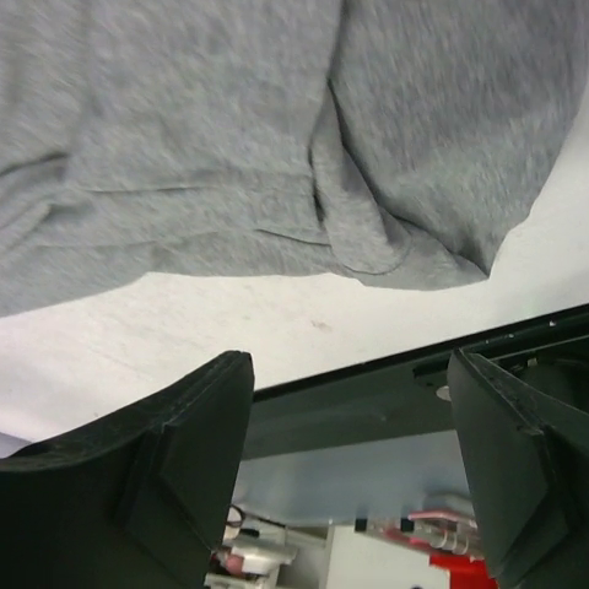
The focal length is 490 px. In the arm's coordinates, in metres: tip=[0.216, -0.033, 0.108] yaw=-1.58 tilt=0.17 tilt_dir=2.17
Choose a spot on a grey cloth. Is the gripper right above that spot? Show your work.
Grey cloth: at (371, 141)
Where the gripper would land: (369, 190)
Offset right in the picture ~ -0.001 m
Offset up in the picture ~ 0.018 m
Picture right, in the arm's axes = (cos(yaw), sin(yaw)) = (cos(-1.58), sin(-1.58)) = (-0.009, -1.000)
Picture up, in the arm's axes = (-sin(yaw), cos(yaw)) = (1.000, -0.009)
Move = offset right * picture right + offset up * picture up = -0.001 * (-0.009, -1.000) + 0.018 * (1.000, -0.009) = (0.018, 0.001) m
New position = tip + move = (0.216, -0.033) + (0.018, 0.001) = (0.234, -0.032) m
Length of the move = sqrt(0.018**2 + 0.001**2) = 0.018 m
Lined up (within 0.02 m)? 0.018 < 0.02, so yes
